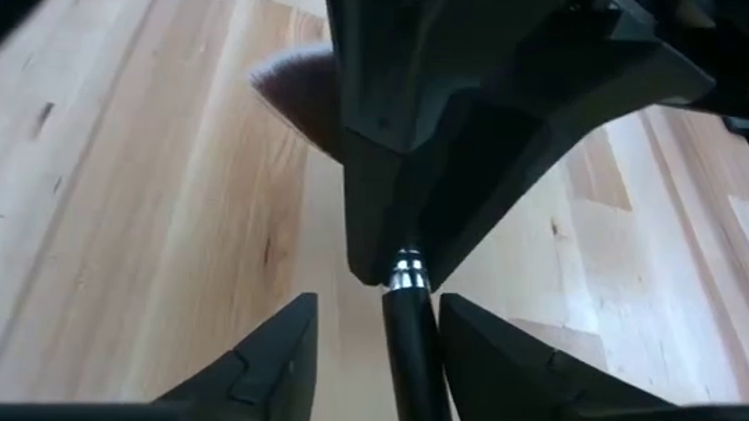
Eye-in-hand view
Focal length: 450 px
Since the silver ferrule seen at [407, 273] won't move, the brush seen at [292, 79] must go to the right in the image to meet it.
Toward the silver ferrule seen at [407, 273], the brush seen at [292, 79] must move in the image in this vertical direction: down.
